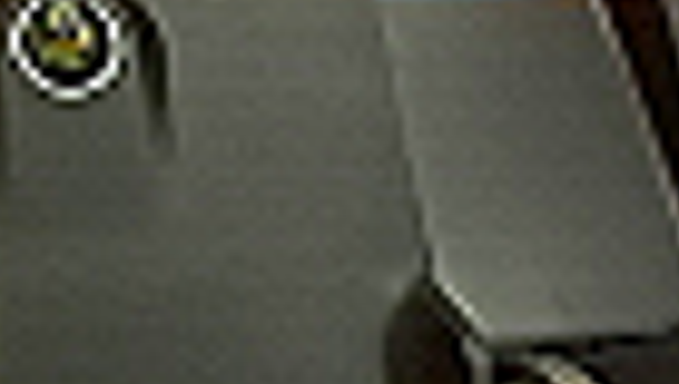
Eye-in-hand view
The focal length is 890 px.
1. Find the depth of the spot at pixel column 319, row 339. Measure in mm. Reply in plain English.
Looks like 432 millimetres.
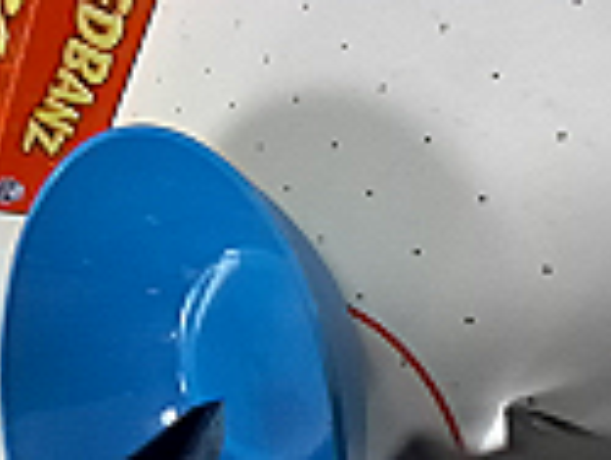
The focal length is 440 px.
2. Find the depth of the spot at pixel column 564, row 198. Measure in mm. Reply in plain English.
Looks like 109 millimetres.
